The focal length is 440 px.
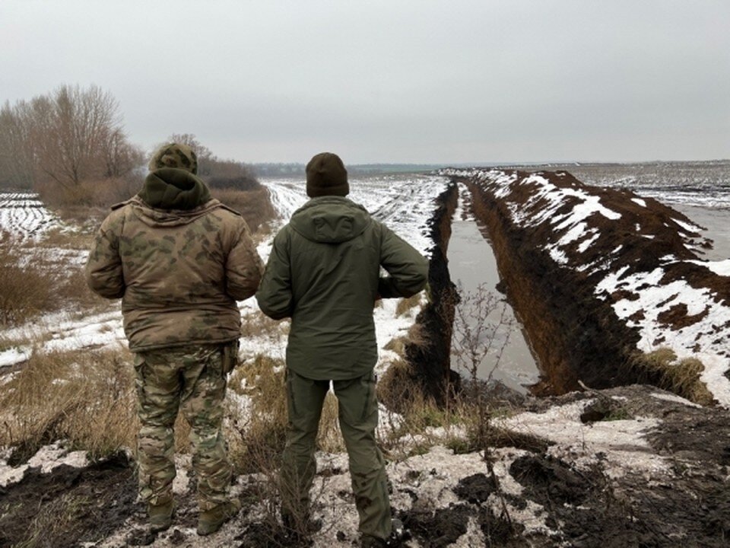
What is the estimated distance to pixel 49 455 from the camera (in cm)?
317

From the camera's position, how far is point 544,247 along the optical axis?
13.2m

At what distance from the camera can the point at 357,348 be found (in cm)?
217

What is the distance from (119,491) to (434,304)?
27.1ft

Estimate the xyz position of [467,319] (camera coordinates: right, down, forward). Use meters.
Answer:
(2.49, 1.10, 10.61)

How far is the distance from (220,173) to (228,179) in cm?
846

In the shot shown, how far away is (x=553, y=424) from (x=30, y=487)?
13.0ft

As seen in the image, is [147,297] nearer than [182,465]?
Yes

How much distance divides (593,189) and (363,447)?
2024cm

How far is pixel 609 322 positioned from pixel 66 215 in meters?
31.0

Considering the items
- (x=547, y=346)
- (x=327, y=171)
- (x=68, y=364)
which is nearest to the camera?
(x=327, y=171)

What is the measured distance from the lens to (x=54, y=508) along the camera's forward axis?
97.9 inches

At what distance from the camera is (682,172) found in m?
62.3

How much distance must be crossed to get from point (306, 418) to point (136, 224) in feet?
4.25

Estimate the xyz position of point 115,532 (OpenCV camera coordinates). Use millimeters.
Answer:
(-1362, 1407, 2375)

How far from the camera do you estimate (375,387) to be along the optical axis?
2279 millimetres

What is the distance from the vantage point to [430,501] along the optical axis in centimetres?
261

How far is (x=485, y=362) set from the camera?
30.0 feet

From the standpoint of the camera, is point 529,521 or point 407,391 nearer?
point 529,521

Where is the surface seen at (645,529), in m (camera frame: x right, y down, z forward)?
(1.44, 1.31, 2.24)

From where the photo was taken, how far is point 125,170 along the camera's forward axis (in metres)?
36.1

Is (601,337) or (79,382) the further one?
(601,337)

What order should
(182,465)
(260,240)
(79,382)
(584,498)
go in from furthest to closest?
1. (260,240)
2. (79,382)
3. (182,465)
4. (584,498)
